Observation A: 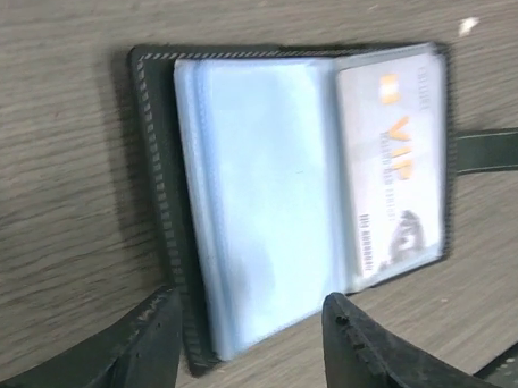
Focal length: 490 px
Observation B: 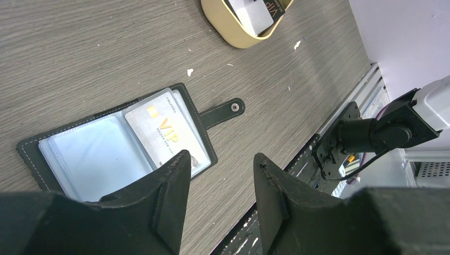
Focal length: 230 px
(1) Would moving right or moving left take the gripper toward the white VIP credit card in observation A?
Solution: right
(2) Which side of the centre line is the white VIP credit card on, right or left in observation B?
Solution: left
